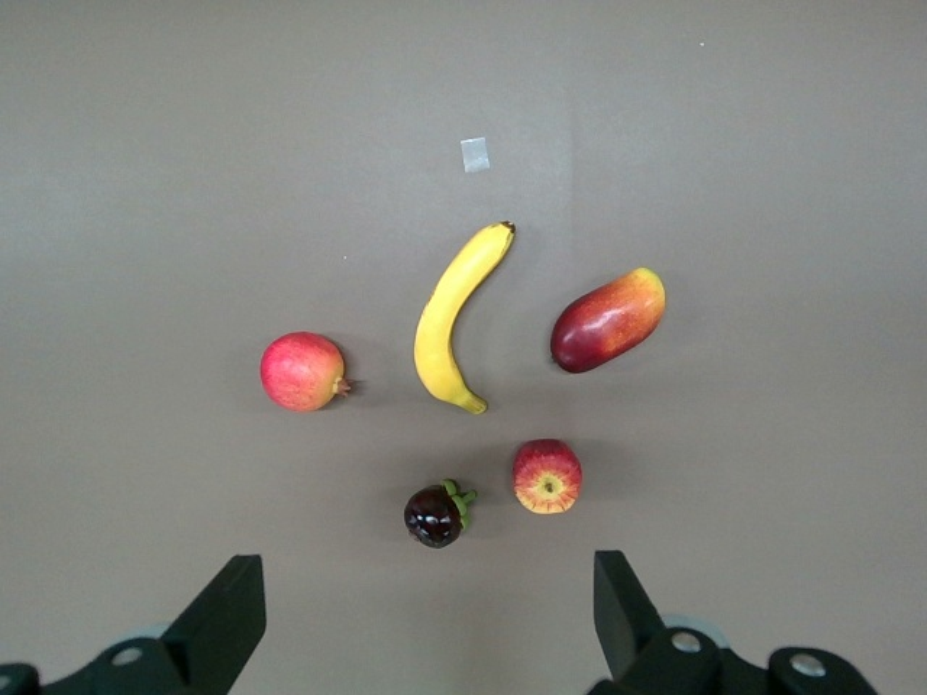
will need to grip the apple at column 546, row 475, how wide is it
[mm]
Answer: Roughly 64 mm.
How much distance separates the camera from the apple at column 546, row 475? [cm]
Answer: Estimated at 52.4 cm.
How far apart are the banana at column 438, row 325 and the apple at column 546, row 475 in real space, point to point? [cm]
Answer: My estimate is 17.4 cm.
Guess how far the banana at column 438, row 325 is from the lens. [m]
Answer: Looks like 0.529 m.
